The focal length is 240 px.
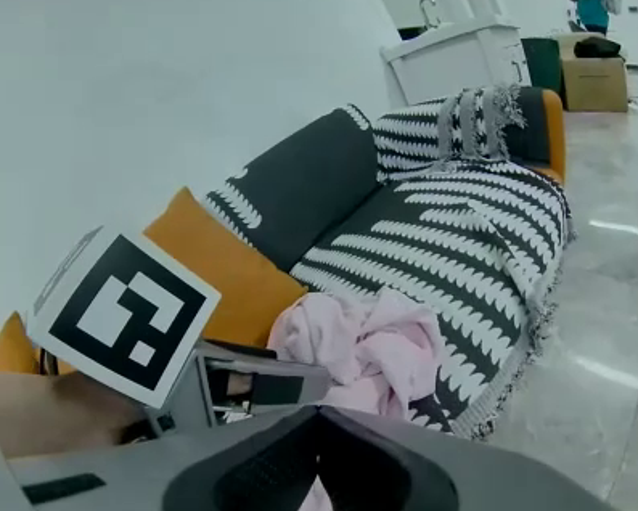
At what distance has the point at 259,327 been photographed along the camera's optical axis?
0.442m

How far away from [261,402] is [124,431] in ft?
0.271

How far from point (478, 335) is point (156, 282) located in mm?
342

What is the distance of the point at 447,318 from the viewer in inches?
11.94

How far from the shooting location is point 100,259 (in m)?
0.086

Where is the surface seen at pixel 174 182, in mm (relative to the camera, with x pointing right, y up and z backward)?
(-378, 199, -583)

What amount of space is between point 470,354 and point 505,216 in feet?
0.951

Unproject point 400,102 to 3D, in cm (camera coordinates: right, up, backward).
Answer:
(37.8, 73.4, -103.3)

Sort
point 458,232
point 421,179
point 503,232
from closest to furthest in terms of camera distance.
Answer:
point 503,232 → point 458,232 → point 421,179

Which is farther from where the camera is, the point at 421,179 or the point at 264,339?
the point at 421,179

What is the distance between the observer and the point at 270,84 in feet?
2.262

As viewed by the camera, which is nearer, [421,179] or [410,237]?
[410,237]

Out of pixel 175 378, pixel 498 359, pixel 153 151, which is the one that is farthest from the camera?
pixel 153 151

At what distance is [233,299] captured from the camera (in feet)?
1.427

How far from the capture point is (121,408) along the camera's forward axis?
0.084 metres

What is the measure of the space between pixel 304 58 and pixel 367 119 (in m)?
0.308

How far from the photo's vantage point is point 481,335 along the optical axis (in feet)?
0.878

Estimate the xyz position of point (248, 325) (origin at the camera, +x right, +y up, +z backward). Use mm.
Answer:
(-134, -129, -432)

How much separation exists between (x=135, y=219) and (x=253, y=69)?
1.806 feet

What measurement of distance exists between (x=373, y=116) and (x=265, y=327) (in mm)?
929

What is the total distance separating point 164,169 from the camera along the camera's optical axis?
56.4 cm

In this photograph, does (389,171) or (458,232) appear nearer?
(458,232)

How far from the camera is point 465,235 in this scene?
402 millimetres
